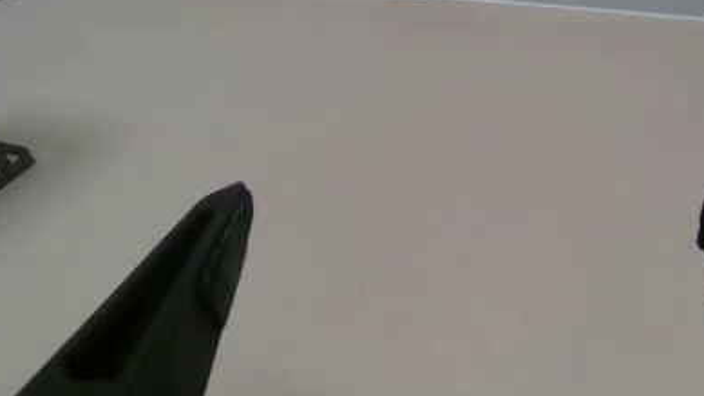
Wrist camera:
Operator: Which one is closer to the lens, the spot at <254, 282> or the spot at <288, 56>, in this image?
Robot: The spot at <254, 282>.
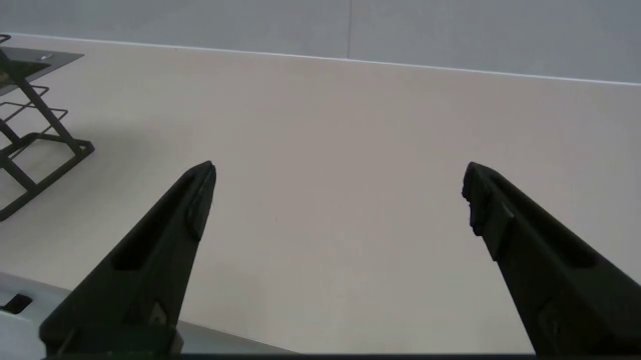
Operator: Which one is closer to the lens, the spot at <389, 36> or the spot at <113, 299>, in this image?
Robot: The spot at <113, 299>.
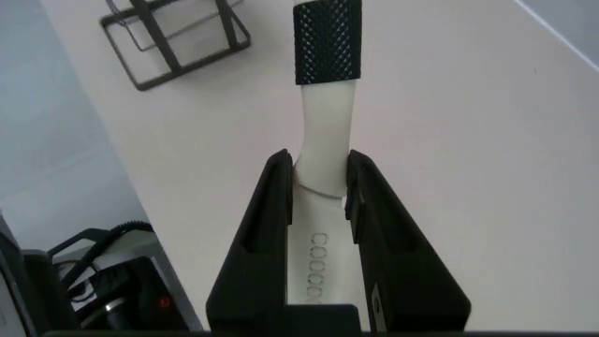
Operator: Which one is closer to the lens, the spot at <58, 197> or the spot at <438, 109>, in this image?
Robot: The spot at <438, 109>.
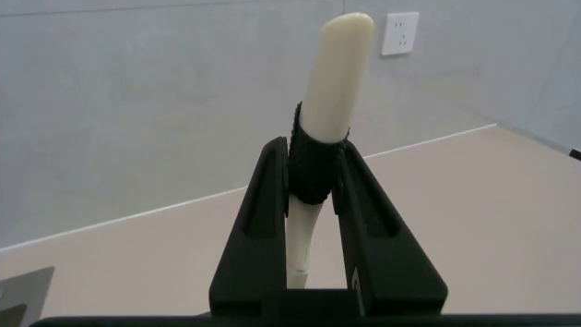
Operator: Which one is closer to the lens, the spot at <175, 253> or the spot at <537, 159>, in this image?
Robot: The spot at <175, 253>.
